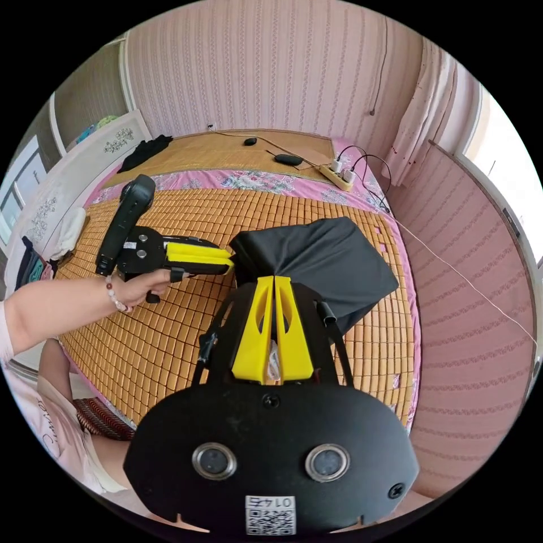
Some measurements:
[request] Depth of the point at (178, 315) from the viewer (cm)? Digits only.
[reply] 38.5
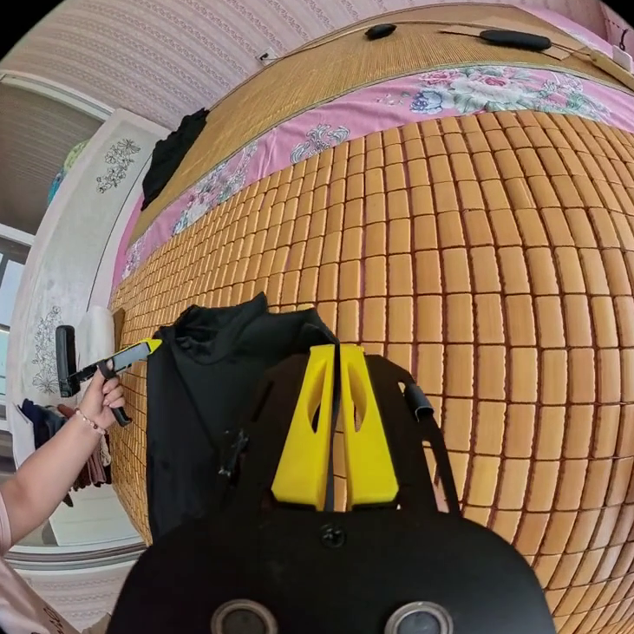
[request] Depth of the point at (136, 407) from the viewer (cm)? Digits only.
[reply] 51.0
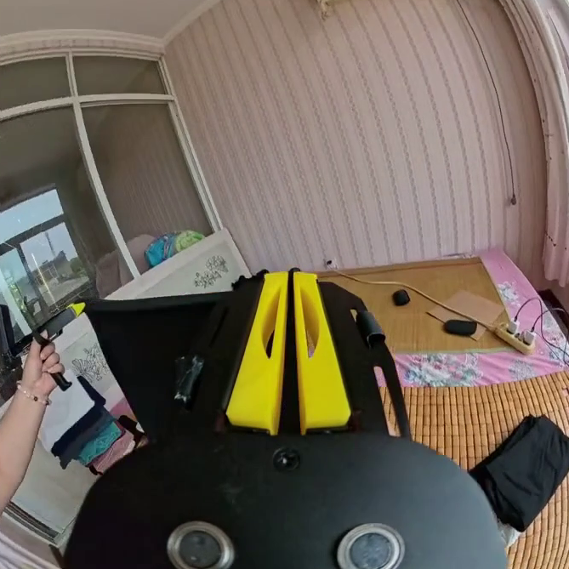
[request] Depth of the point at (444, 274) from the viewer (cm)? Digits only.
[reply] 150.4
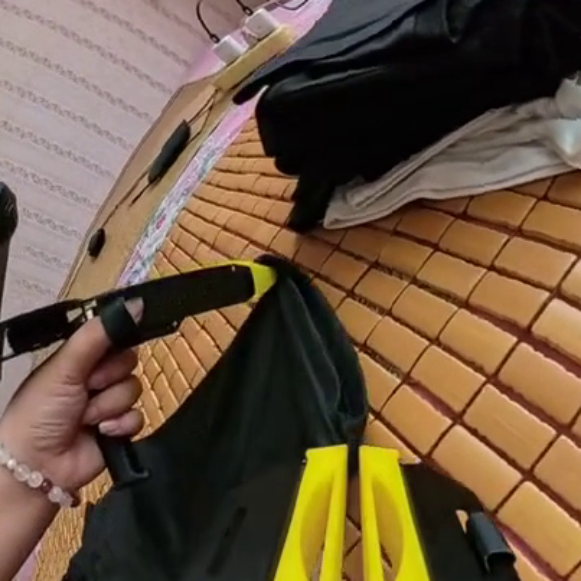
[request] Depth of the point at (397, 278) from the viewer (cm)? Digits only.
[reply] 25.9
